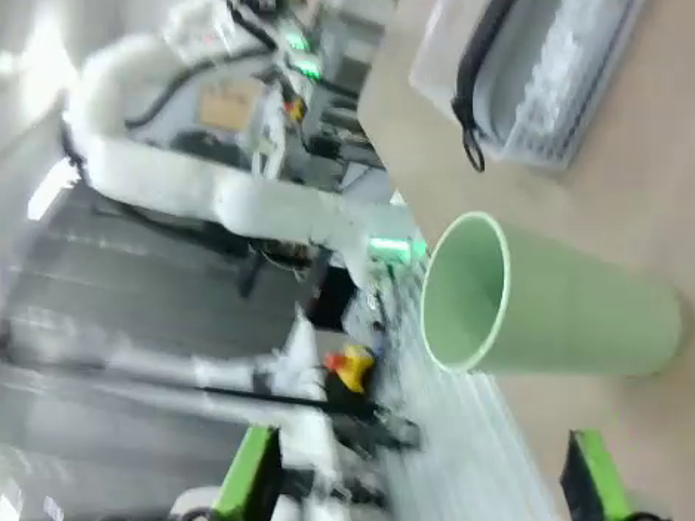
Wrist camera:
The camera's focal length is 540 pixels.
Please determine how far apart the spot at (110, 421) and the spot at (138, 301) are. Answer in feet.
3.5 ft
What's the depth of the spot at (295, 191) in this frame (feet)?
3.2 ft
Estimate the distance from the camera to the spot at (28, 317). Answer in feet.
10.8 ft
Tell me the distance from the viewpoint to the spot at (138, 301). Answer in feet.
12.6 ft
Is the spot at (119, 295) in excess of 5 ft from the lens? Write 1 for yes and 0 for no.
1
